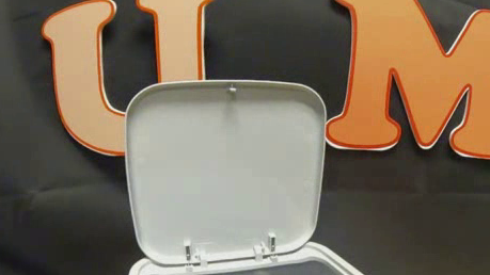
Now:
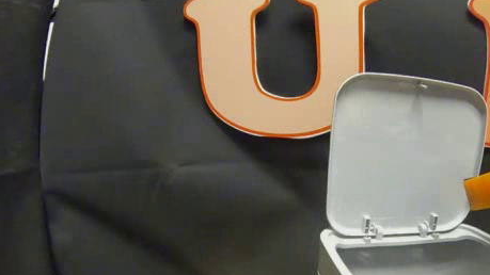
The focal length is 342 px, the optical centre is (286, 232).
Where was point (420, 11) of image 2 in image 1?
[281, 4]
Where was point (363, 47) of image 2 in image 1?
[203, 51]
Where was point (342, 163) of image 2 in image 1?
[146, 185]
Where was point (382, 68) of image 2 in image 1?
[219, 73]
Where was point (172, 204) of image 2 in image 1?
[38, 229]
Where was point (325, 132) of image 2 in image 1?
hidden
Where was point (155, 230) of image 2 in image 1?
[28, 256]
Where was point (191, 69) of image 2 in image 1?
[48, 90]
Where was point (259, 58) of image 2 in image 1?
[106, 72]
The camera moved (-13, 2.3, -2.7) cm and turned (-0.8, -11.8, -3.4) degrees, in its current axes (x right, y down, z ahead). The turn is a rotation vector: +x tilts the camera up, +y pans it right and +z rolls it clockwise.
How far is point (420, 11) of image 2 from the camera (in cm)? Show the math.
Match in image 1: (281, 4)
Lens distortion: too large to triangulate
Depth by eye: about 41.3 cm
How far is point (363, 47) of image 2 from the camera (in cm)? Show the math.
Match in image 1: (203, 51)
Lens distortion: too large to triangulate
Depth by eye: about 45.7 cm
